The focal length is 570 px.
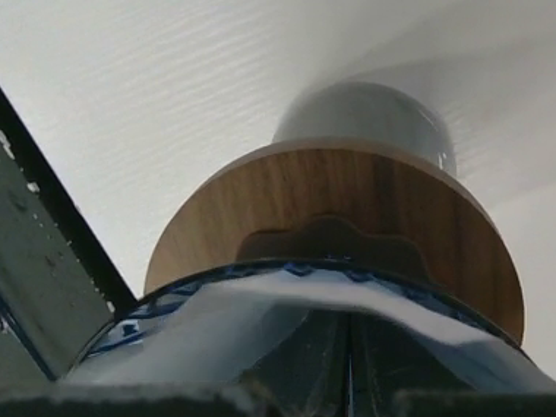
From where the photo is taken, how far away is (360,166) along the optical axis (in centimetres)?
11.8

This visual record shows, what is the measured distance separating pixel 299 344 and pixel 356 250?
3.1 cm

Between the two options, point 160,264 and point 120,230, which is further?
point 120,230

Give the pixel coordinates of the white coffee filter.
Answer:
(195,331)

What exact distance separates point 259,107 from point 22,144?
0.401 feet

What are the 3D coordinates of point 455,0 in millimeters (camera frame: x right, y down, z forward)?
(77, -90, 241)

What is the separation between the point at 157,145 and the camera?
0.29m

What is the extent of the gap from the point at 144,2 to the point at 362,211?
18.8cm

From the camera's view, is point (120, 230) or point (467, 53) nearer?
point (467, 53)

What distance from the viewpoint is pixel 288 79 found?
267 mm

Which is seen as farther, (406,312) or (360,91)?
(360,91)

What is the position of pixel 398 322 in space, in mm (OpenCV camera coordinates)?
(22, 20, 100)

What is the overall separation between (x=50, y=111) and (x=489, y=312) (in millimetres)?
242

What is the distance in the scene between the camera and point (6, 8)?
10.91 inches

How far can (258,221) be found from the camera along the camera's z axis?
12.6 centimetres

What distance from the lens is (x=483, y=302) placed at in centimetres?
12.1

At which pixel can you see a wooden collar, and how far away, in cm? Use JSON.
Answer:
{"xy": [334, 195], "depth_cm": 12.0}

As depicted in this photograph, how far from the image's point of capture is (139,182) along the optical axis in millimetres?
300

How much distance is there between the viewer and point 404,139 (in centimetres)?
26.3
